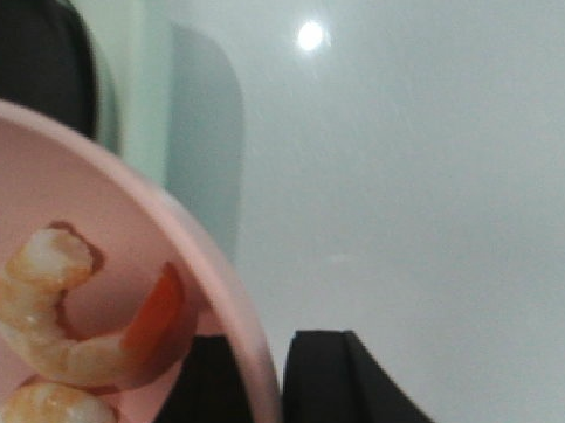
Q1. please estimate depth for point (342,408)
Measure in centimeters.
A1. Roughly 8.5 cm

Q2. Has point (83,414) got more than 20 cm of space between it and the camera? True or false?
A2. False

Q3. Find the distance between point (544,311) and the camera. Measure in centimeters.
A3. Roughly 22.1 cm

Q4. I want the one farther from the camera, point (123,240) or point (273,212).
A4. Point (273,212)

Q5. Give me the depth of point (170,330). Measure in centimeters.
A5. Roughly 12.6 cm

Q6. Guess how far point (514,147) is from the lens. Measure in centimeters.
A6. Roughly 23.3 cm

